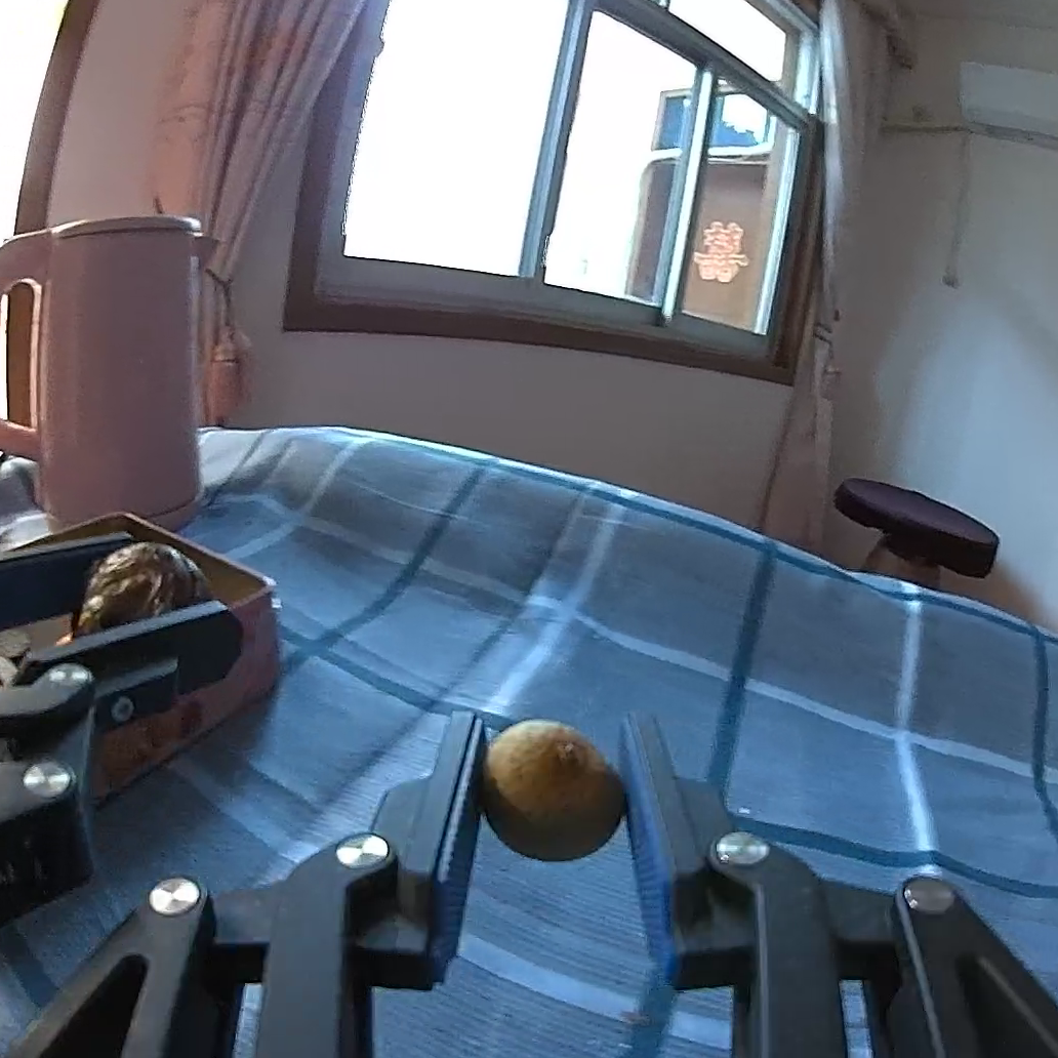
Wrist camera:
1. Farther one, the small round brown-green fruit or the pink kettle?
1. the pink kettle
2. the small round brown-green fruit
1.
2. Would you mind estimating how wide the small round brown-green fruit is?
1. 10 cm
2. 4 cm
3. 2 cm
4. 6 cm
3.
